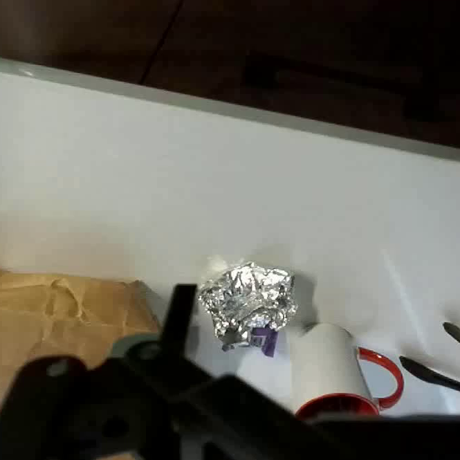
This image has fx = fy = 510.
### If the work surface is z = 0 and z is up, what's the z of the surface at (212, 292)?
Its height is 0.9 inches.

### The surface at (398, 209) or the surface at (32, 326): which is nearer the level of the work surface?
The surface at (398, 209) is lower.

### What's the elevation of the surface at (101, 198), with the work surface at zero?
Its height is 0.0 inches.

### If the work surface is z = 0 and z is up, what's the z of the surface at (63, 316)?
It's 2.9 inches up.

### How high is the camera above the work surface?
It's 16.8 inches up.

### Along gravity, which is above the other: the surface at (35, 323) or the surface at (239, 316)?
The surface at (35, 323) is higher.

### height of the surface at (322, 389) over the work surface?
It's 3.9 inches up.

